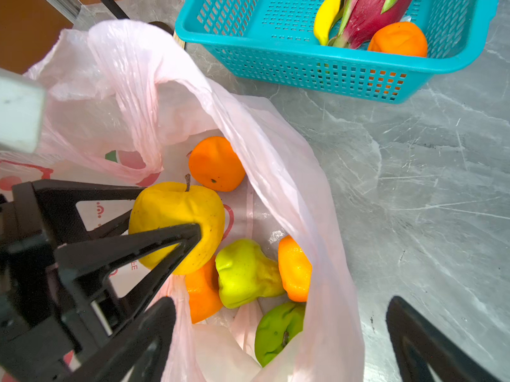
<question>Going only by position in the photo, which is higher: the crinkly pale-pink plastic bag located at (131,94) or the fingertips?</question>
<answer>the crinkly pale-pink plastic bag located at (131,94)</answer>
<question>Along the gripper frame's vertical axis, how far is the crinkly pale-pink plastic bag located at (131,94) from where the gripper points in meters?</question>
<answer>0.072 meters up</answer>
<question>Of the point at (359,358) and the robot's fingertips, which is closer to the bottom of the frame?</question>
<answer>the point at (359,358)</answer>
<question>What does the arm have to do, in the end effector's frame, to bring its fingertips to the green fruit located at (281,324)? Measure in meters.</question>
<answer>0.004 meters right; 0.121 meters down; 0.068 meters forward</answer>
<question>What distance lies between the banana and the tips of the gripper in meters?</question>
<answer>~0.367 meters</answer>
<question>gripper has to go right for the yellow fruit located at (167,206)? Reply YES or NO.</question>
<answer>NO</answer>
